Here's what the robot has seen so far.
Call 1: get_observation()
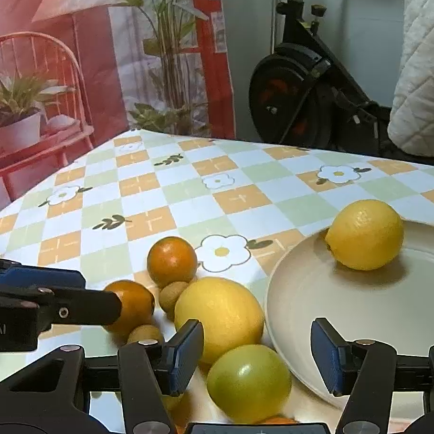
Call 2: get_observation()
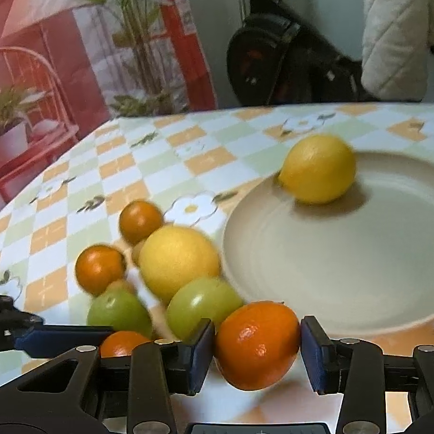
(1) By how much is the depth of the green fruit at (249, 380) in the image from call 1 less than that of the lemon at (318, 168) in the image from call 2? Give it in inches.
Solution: 3.6 inches
